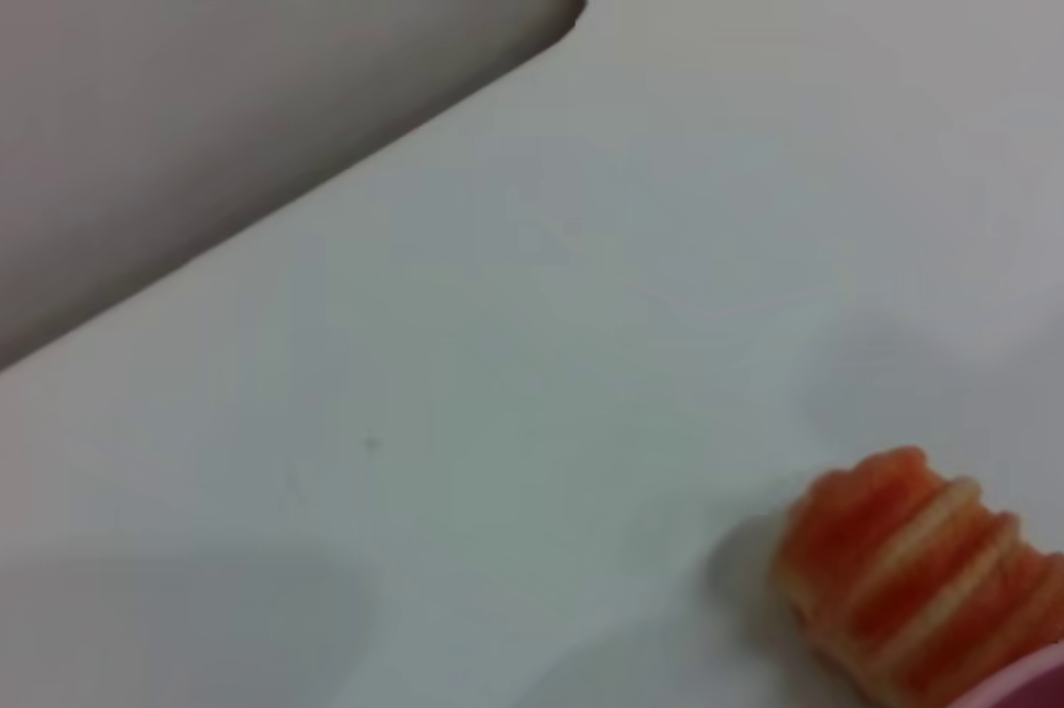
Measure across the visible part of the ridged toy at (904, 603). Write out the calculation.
Physical size ≈ 5.4 cm
Edges: (843, 669), (994, 510)
Apparent size = sqrt((994 - 843)^2 + (669 - 510)^2) = 219 px
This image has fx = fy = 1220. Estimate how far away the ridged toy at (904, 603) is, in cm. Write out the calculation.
Depth = focal length * physical size / apparent size = 1220 * 5.4 / 219 = 30.1 cm
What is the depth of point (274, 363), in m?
0.355
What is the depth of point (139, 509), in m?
0.329
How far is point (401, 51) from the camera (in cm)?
40.9
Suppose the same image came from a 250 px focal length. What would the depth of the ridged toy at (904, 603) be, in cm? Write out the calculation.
Depth = focal length * physical size / apparent size = 250 * 5.4 / 219 = 6.2 cm
